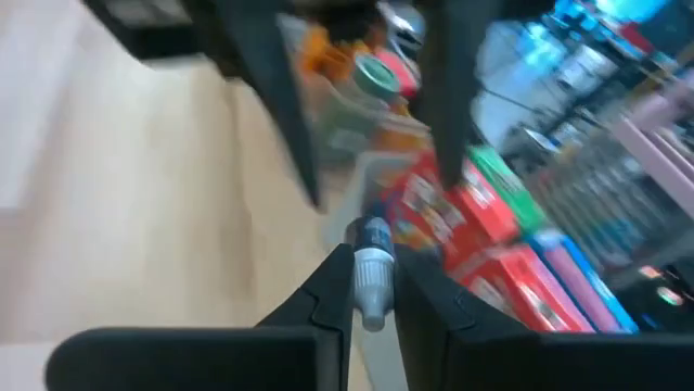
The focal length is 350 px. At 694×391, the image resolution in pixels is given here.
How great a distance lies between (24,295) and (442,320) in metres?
0.23

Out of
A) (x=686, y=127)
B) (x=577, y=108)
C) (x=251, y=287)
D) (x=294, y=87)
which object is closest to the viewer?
(x=294, y=87)

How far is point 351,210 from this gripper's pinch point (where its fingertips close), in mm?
157

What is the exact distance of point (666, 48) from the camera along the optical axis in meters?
2.23

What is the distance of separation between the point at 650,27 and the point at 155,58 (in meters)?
3.30

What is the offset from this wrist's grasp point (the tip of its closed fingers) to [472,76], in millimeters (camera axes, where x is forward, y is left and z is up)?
(1, -30, 57)

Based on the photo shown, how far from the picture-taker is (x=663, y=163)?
0.27 metres

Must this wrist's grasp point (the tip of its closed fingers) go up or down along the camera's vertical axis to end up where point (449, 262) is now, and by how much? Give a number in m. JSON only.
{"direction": "down", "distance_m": 0.024}

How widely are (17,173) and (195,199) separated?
0.346 ft

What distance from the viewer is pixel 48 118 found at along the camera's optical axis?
25.1 cm

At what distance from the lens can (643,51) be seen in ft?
7.73

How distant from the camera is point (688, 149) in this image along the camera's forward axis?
0.993 ft

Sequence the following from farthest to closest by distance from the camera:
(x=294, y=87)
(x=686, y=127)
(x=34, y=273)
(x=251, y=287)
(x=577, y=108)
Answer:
(x=577, y=108) → (x=686, y=127) → (x=251, y=287) → (x=34, y=273) → (x=294, y=87)

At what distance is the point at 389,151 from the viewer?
0.33m

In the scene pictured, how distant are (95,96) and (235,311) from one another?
0.21m

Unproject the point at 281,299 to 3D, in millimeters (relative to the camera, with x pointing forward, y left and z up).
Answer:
(254, 45, -73)

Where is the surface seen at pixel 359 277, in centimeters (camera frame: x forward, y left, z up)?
(10.0, -0.4, -2.2)

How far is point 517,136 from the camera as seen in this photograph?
10.006 feet

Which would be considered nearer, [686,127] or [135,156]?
[135,156]

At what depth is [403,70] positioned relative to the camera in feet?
1.29

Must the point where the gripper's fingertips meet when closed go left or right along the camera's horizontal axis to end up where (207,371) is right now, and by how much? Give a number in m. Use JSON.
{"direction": "left", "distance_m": 0.024}

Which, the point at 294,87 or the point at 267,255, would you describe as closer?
the point at 294,87

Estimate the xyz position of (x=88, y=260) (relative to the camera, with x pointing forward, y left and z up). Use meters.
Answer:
(0.209, 0.153, -0.037)

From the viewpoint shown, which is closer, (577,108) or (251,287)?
(251,287)

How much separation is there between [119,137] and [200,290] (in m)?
0.14

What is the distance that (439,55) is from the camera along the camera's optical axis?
0.12 metres

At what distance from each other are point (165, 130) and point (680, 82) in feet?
1.40
